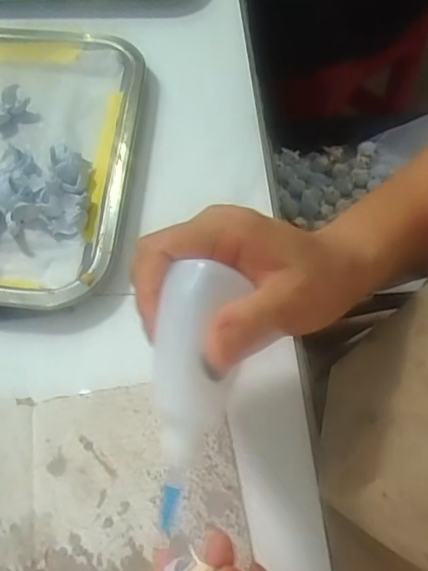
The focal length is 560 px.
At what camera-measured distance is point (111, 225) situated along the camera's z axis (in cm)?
37.0

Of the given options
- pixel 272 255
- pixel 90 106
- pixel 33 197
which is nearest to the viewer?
pixel 272 255

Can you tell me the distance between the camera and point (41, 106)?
0.441 meters

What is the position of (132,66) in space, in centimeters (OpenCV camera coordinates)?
(-6.7, -18.0, 45.6)

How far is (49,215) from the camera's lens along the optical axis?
38.1 cm

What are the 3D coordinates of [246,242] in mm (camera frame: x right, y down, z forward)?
(14, -19, 244)

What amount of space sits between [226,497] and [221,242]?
14.7cm

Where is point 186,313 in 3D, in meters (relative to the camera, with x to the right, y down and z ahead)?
(-0.011, 0.011, 0.226)

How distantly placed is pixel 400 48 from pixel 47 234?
0.930 metres

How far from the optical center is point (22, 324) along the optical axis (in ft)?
1.134

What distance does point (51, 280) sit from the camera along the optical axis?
0.365 metres

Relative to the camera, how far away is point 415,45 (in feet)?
3.660

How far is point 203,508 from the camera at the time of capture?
11.88 inches

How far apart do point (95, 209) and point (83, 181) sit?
0.030 metres

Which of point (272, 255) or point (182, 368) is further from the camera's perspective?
point (272, 255)

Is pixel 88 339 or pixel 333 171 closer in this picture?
pixel 88 339

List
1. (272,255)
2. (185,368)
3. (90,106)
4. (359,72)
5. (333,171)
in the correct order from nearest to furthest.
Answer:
(185,368)
(272,255)
(90,106)
(333,171)
(359,72)

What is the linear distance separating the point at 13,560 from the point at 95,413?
0.084 meters

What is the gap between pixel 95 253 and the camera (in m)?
0.359

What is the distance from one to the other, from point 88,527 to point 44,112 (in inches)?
12.29

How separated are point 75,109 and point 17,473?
0.945ft

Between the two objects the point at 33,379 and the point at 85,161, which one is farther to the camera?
the point at 85,161

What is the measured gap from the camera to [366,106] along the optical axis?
4.136 feet
